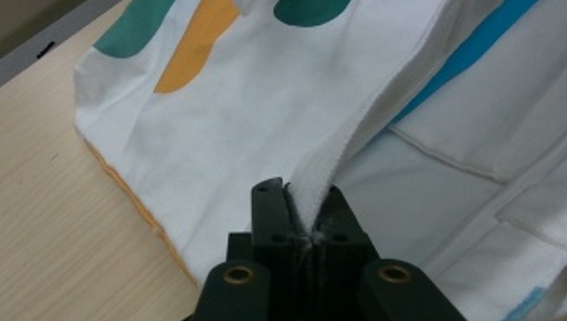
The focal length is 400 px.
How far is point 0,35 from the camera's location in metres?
1.43

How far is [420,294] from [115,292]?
19.8 centimetres

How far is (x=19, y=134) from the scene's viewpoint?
0.36 m

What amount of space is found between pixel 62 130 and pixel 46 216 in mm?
97

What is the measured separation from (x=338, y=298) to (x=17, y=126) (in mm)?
396

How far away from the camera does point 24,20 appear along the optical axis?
1457mm

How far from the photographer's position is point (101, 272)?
0.751ft

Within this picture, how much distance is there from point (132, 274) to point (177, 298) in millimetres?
36

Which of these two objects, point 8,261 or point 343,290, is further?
point 8,261

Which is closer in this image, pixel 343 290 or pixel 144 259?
pixel 343 290

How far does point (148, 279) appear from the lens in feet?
0.71

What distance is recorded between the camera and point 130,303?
0.21 meters

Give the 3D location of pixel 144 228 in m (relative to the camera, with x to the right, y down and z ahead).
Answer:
(-0.088, 0.043, 0.243)

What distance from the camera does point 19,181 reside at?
1.016ft

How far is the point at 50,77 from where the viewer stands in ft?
1.36

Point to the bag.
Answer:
[239, 135]

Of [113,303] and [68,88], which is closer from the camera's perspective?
[113,303]

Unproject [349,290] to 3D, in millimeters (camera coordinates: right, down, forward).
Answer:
(14, 28, 83)
